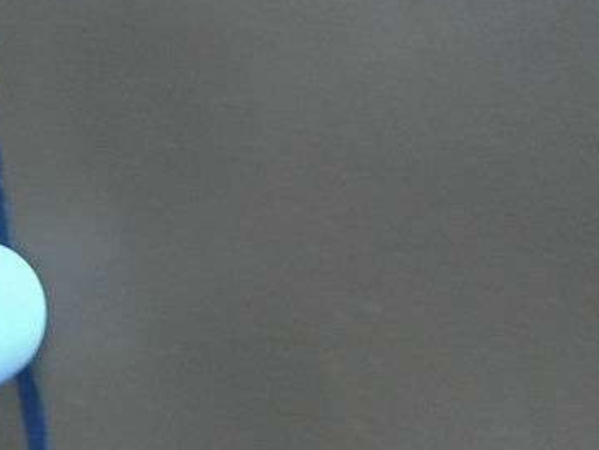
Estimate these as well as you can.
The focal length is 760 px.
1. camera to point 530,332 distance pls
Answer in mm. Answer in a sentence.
Its depth is about 286 millimeters.
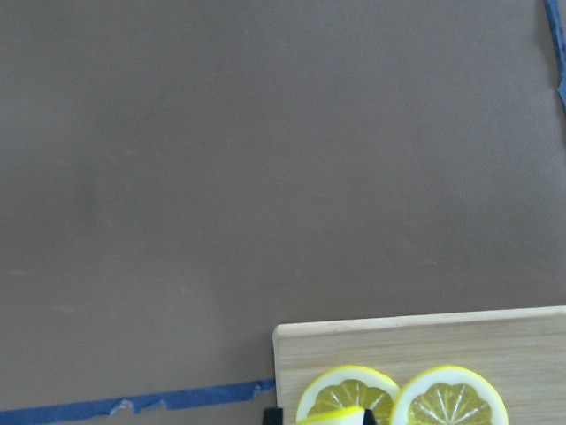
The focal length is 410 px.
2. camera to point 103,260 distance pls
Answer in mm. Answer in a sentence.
Its depth is about 241 millimeters.
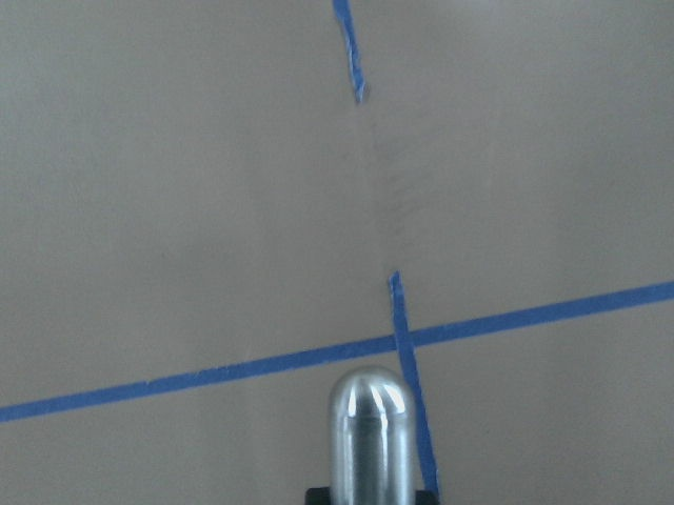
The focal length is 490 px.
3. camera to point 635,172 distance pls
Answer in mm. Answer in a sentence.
Its depth is about 282 millimeters.
